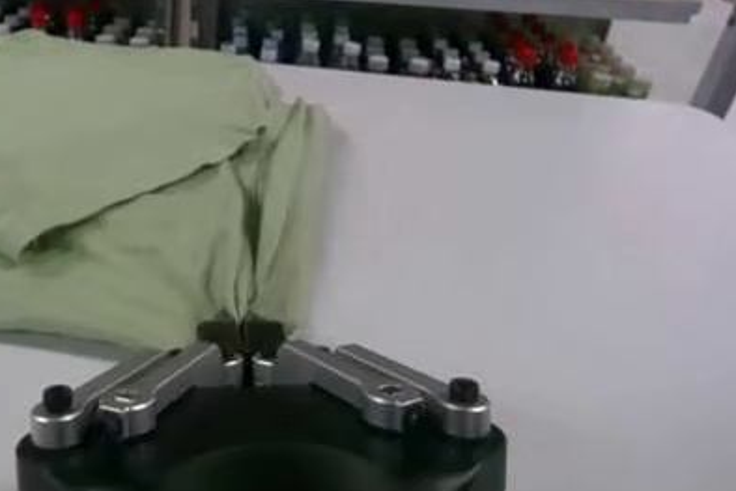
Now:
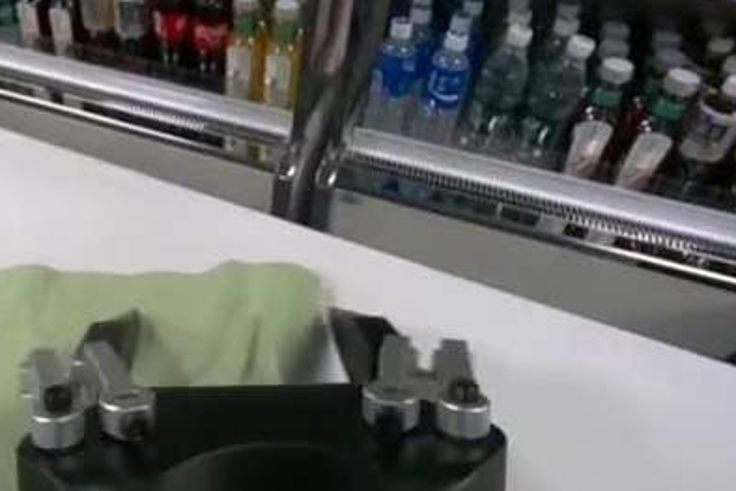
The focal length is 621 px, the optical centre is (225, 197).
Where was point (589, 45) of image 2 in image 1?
[358, 47]
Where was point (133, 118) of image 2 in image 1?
hidden
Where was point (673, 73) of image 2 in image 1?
[414, 60]
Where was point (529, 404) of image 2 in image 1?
[317, 93]
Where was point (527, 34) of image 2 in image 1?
[316, 44]
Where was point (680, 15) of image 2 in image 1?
[415, 32]
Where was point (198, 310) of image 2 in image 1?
[155, 79]
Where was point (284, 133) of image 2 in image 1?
hidden
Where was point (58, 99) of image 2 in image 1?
out of view
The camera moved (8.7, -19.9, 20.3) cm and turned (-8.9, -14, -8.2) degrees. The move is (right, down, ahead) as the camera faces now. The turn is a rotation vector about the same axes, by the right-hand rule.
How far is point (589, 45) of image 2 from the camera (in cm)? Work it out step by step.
In image 1: (358, 47)
Lens distortion: small
Without the rotation = (358, 47) rotated by (8.9, 14, 8.2) degrees = (573, -44)
Parallax in y = -44 − 45 = -89 px
Pixels from centre = -44 − 197 = -241 px
Depth = (focal length × move down − pixels from centre × move ahead) ÷ parallax = (621 × (-19.9) − (-241) × 20.3) ÷ (-89) = (-12357.9 − (-4892.3)) ÷ (-89) = -7465.6 ÷ (-89) = 83.9 cm
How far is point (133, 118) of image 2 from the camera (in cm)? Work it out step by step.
In image 1: hidden, so can't triangulate
Estimated depth ≈ 110.4 cm
